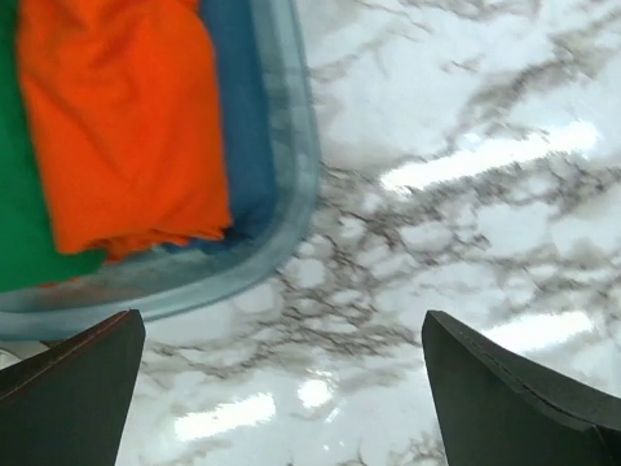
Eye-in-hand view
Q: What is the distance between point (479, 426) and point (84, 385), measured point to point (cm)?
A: about 8.5 cm
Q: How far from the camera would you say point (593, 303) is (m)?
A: about 0.391 m
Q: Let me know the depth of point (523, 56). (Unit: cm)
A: about 38.4 cm
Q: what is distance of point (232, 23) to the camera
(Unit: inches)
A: about 12.0 in
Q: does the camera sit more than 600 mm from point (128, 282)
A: no
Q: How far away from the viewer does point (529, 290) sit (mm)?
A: about 387 mm
